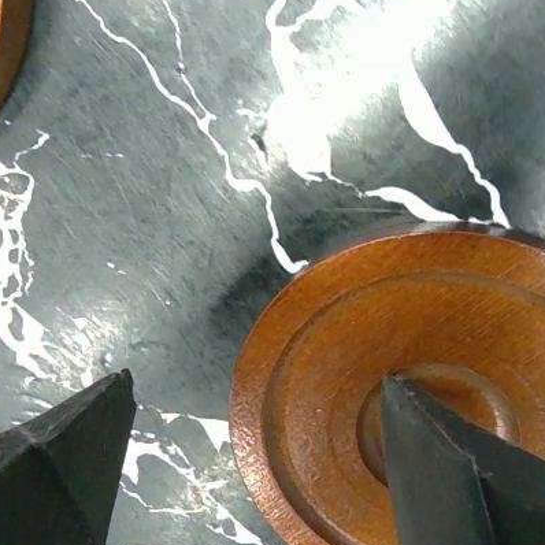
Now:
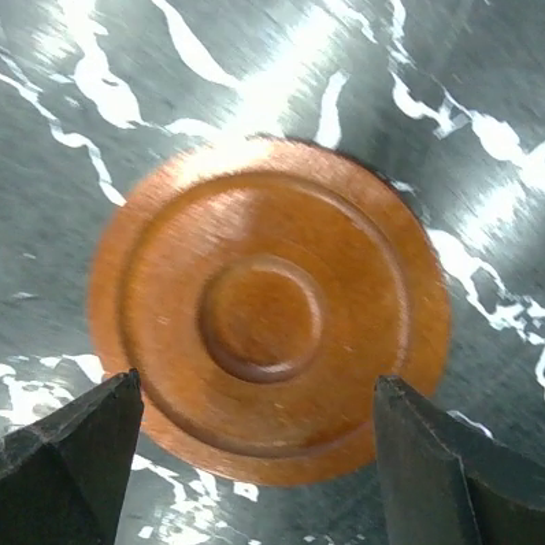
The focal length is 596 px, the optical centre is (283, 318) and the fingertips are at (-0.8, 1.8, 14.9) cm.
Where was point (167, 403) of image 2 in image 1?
[301, 497]
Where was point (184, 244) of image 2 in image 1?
[362, 334]
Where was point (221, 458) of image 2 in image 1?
out of view
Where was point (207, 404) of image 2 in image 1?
[346, 507]
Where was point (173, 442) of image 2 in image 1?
[299, 540]
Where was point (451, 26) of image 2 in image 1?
out of view
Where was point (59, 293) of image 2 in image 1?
[195, 349]
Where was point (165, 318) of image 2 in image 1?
[319, 409]
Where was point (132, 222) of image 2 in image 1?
[305, 300]
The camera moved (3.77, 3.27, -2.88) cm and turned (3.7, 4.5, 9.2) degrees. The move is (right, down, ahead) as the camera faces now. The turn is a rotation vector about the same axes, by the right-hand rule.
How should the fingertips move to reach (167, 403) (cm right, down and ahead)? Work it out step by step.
Match in image 1: (301, 497)
Lens distortion: small
Corrected for the turn = (301, 497) rotated by (-3.7, -4.5, -9.2) degrees = (286, 538)
Shift in y = 538 − 403 = 135 px
Pixels from centre = 538 − 318 = 220 px
Depth = (focal length × move down − pixels from centre × move ahead) / shift = (596 × 3.27 − 220 × (-2.88)) / 135 = (1948.92 − (-633.6)) / 135 = 2582.52 / 135 = 19.1 cm
Right of the camera = (x − centre x) × depth / focal length = (167 − 283) × 19.1 / 596 = -3.7 cm
Down from the camera = (y − centre y) × depth / focal length = (403 − 318) × 19.1 / 596 = 2.7 cm
Offset = (right, down, depth) − fingertips = (-3.7, 2.7, 19.1) − (-0.8, 1.8, 14.9) = (-2.9, 0.9, 4.2) cm
Would the fingertips close on that exact spot? no
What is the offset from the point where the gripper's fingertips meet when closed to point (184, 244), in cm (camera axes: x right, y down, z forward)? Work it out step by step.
Match in image 1: (362, 334)
Lens distortion: small
Corrected for the turn = (362, 334) rotated by (-3.7, -4.5, -9.2) degrees = (320, 363)
Shift in x = 320 − 184 = 136 px
Pixels from centre = 320 − 283 = 37 px
Depth = (focal length × move right − pixels from centre × move ahead) / shift = (596 × 3.77 − 37 × (-2.88)) / 136 = (2246.92 − (-106.56)) / 136 = 2353.48 / 136 = 17.3 cm
Right of the camera = (x − centre x) × depth / focal length = (184 − 283) × 17.3 / 596 = -2.9 cm
Down from the camera = (y − centre y) × depth / focal length = (244 − 318) × 17.3 / 596 = -2.1 cm
Offset = (right, down, depth) − fingertips = (-2.9, -2.1, 17.3) − (-0.8, 1.8, 14.9) = (-2.1, -3.9, 2.4) cm
Would the fingertips close on that exact spot? no
